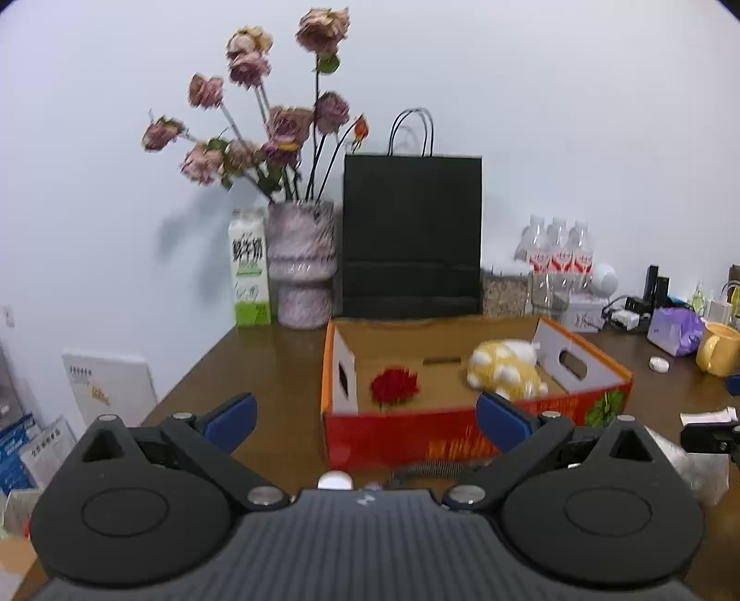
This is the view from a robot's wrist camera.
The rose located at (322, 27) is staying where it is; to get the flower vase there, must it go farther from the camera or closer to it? closer
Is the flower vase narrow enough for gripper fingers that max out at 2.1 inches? no
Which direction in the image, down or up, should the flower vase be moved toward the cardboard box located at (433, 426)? down
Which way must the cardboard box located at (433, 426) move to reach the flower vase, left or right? left
